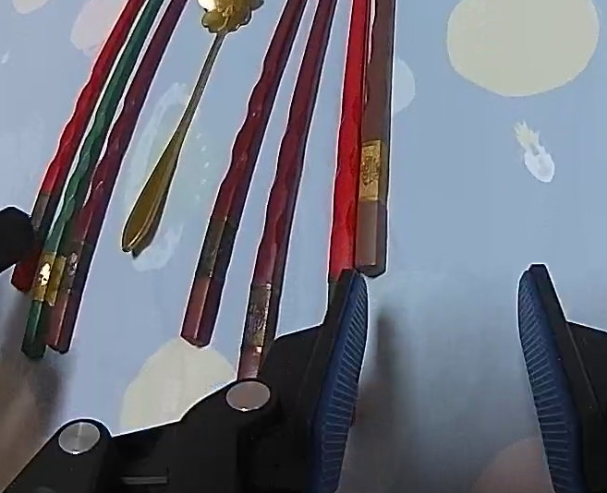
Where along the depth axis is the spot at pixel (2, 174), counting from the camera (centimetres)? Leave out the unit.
24.1
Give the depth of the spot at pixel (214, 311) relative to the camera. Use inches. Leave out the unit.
6.7
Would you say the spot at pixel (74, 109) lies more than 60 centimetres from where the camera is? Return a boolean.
False
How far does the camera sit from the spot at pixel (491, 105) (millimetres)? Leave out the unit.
162
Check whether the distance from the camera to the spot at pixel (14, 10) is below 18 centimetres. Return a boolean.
False
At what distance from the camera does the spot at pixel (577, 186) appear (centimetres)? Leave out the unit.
14.3
